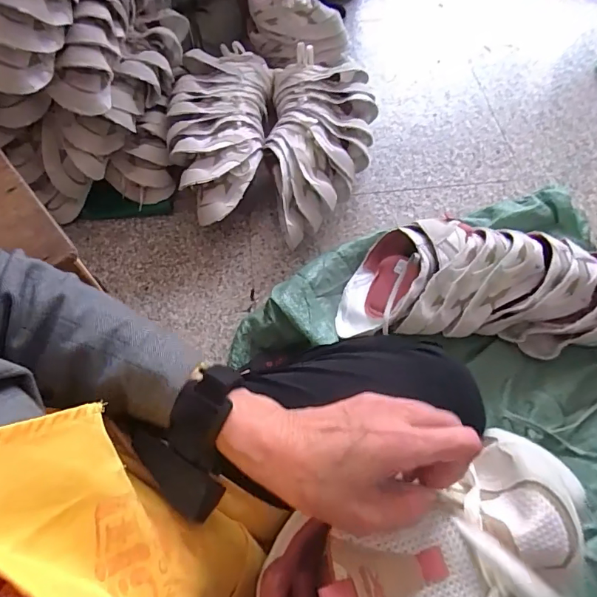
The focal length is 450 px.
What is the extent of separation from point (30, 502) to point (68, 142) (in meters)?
0.642

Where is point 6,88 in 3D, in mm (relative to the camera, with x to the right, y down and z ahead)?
(-373, -268, 507)

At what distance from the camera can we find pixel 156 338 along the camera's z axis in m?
0.292

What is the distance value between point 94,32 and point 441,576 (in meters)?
0.709

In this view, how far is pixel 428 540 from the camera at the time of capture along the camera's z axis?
1.005 ft

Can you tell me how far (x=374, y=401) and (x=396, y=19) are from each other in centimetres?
106.1

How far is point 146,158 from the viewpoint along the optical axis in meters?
0.773

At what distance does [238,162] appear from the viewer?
2.458 feet

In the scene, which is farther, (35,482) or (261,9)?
(261,9)

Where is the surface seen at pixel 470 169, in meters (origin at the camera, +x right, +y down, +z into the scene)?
(0.332, -0.258, 0.897)

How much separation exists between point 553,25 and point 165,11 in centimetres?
96.1

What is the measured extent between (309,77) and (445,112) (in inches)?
12.50

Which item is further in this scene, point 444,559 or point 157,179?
point 157,179

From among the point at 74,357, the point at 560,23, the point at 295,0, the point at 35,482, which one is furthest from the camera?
the point at 560,23

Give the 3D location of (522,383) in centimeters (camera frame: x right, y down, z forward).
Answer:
(33.0, 12.1, 73.3)

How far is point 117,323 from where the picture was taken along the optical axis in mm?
287

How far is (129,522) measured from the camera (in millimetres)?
240

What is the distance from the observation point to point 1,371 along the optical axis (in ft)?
0.746

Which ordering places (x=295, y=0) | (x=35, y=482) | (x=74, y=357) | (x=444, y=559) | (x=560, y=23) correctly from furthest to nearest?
1. (x=560, y=23)
2. (x=295, y=0)
3. (x=444, y=559)
4. (x=74, y=357)
5. (x=35, y=482)

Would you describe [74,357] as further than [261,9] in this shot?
No

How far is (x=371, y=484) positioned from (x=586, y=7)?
131.0 cm

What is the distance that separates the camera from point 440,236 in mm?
706

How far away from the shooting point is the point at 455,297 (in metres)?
0.700
